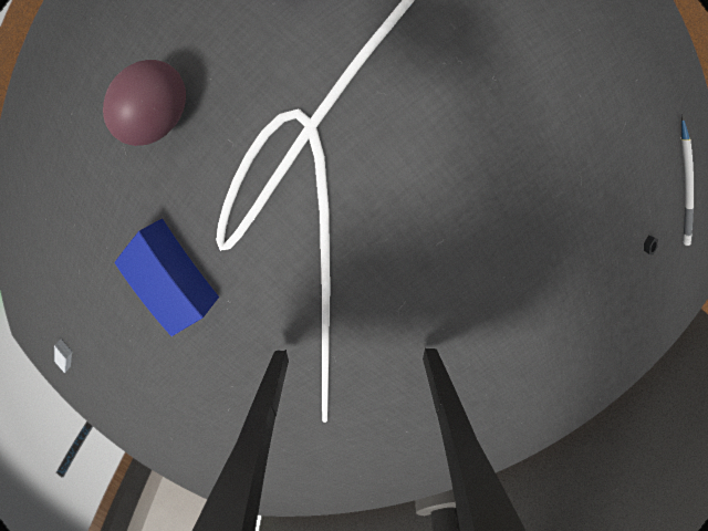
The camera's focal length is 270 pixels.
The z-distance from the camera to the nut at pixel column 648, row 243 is 11.2 centimetres.
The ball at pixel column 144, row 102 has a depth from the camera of 6.7 centimetres.
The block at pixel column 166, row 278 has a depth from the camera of 11.4 centimetres.
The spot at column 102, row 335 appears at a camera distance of 17.2 centimetres.
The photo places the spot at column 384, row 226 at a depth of 12.3 centimetres.
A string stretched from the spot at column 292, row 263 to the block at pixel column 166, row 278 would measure 6.7 centimetres.
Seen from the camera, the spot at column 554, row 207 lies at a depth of 11.4 centimetres.
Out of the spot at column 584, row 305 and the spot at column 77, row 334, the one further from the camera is the spot at column 77, row 334.
